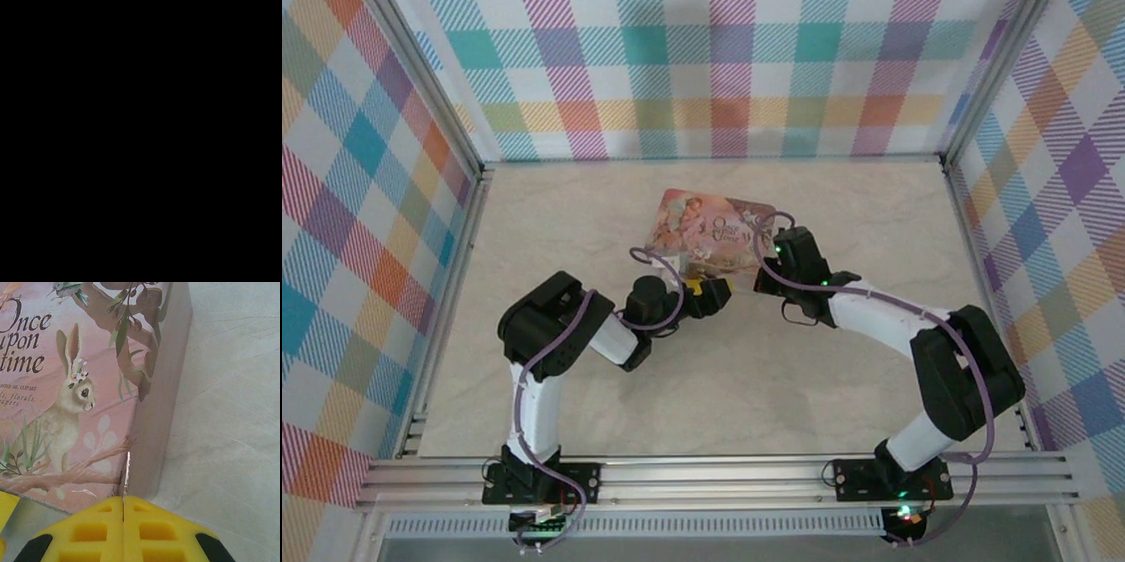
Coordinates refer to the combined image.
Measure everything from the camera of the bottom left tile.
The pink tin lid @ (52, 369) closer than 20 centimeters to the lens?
yep

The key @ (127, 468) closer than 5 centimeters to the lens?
nope

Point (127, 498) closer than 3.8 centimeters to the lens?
nope

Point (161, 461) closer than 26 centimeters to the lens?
yep

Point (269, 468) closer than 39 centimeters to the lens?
yep

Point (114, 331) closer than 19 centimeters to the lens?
yep

